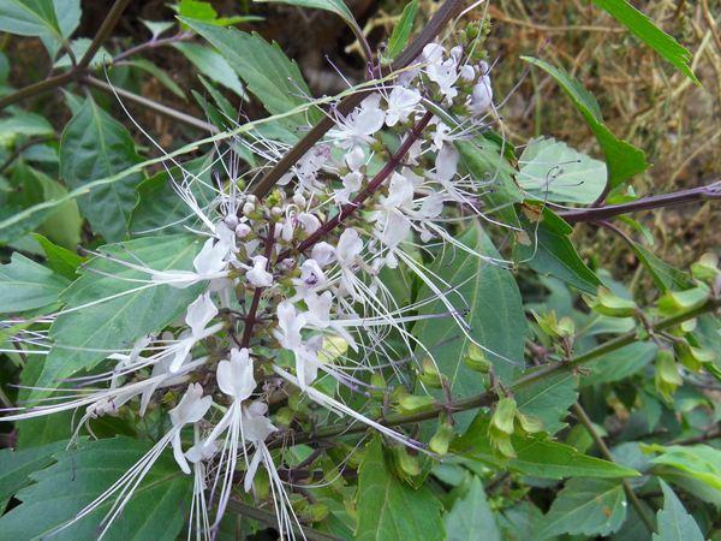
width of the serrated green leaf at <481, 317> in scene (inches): 1.2
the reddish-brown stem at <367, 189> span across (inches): 0.1
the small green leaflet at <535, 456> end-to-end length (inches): 2.0
